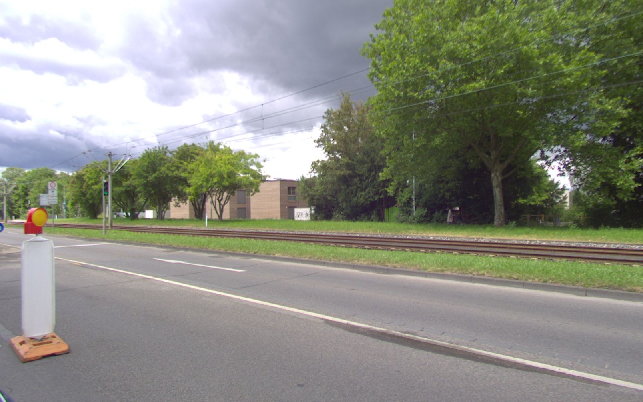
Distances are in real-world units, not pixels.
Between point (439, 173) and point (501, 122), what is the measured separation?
11.8m

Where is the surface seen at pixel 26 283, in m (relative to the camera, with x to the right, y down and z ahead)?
(-6.16, 1.67, 8.32)

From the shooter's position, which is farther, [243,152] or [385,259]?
[243,152]

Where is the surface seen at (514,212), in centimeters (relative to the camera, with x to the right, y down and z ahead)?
(1519, 85, 3145)

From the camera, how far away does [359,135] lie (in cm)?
3992

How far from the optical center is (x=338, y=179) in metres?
41.2

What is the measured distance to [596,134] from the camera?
2077 centimetres

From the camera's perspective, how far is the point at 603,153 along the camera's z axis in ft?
65.4

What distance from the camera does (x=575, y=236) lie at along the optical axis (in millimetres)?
17627

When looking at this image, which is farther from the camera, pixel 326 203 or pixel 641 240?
pixel 326 203

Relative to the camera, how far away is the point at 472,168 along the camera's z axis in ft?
91.3

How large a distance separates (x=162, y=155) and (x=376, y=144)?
25259 mm

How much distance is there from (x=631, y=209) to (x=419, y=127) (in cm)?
1497

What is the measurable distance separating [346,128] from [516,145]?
21.3 m

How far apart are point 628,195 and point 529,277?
706 inches

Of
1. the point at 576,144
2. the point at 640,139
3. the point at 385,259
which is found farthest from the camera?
the point at 640,139

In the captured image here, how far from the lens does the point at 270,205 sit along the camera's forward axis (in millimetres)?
58716

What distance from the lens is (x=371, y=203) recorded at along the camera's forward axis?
37475 millimetres

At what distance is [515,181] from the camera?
30.0m

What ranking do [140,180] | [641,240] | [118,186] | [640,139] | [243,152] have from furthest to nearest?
[118,186] > [140,180] > [243,152] > [640,139] > [641,240]

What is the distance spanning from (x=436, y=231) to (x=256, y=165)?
2301 centimetres

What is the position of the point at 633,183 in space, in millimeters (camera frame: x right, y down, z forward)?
(14877, -805, 19014)

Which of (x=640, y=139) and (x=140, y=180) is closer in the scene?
(x=640, y=139)
